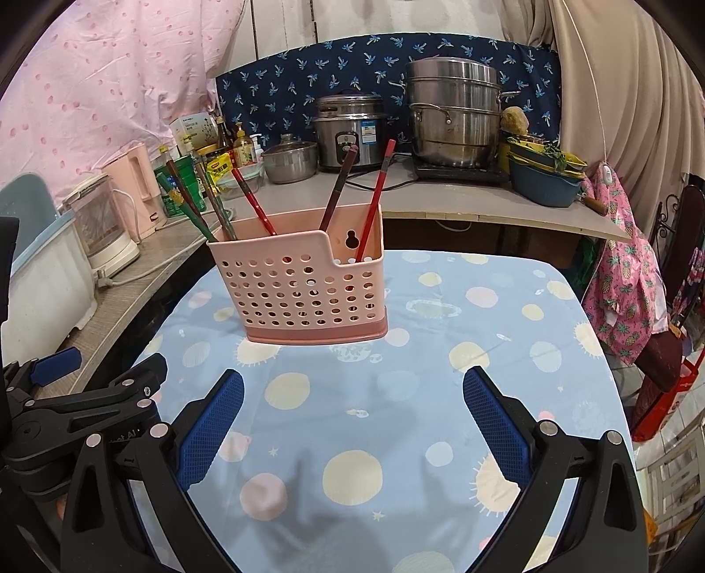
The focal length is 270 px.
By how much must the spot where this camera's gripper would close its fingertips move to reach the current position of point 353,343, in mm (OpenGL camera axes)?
(-3, -20, -196)

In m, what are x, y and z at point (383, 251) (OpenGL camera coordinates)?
(0.029, 0.046, -0.278)

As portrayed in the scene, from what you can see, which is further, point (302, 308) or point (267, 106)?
point (267, 106)

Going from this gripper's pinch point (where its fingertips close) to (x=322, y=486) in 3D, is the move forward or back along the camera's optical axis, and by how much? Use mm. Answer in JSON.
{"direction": "forward", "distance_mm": 66}

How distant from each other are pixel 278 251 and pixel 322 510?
9.48 inches

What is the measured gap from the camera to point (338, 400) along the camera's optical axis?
0.264 m

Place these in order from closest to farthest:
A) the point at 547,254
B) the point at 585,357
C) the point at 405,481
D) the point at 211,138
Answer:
the point at 405,481 → the point at 585,357 → the point at 547,254 → the point at 211,138

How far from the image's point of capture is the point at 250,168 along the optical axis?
77.6cm

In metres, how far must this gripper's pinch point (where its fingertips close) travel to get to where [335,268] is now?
0.153

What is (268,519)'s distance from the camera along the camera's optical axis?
0.556 ft

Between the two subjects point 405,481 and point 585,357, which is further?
point 585,357

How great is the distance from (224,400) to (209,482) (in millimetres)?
200

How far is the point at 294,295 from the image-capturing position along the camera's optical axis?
0.949 feet

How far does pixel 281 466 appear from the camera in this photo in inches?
8.31

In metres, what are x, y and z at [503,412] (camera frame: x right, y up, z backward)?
(0.050, -0.039, -0.075)

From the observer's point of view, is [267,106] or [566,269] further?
[267,106]

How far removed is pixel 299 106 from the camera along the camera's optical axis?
2.998 ft

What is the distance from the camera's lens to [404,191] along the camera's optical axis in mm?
645

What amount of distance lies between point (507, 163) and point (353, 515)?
0.903m

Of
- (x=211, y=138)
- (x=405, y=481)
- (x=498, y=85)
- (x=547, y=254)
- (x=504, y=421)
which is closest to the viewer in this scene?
(x=504, y=421)

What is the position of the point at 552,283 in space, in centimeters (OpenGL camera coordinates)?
(33.0, 2.2, -36.7)

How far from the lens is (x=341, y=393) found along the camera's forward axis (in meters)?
0.271

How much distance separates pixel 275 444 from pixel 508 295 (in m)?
0.359

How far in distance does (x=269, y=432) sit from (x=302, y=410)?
0.042 metres

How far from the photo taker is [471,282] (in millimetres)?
389

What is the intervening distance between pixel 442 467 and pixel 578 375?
199 mm

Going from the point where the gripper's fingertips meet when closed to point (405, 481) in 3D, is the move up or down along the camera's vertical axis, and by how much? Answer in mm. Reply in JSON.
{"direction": "down", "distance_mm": 122}
